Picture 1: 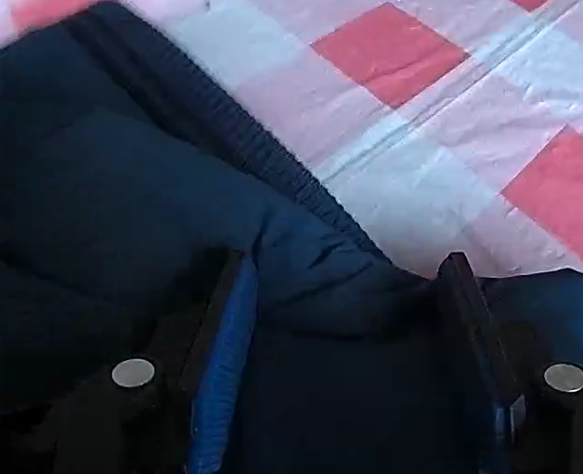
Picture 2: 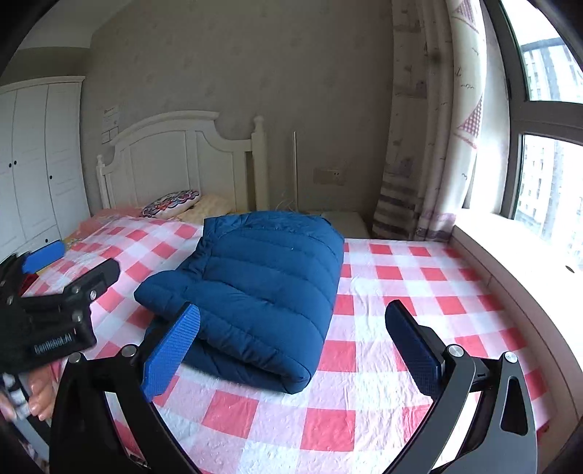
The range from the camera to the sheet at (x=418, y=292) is 15.3 inches.
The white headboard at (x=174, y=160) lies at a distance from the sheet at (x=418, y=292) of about 58.1 inches.
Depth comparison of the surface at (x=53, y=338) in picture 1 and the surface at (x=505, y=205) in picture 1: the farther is the surface at (x=505, y=205) in picture 1.
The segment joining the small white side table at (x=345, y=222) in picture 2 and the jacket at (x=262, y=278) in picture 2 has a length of 36.8 inches.
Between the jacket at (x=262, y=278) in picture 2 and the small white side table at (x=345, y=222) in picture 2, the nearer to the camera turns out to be the jacket.
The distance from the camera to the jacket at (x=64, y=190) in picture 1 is 5.1 inches.
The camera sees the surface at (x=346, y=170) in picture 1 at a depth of 8.5 inches.
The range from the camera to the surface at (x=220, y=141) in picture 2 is 46.5 inches.
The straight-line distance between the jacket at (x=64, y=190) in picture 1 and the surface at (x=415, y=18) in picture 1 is 8.0 inches.
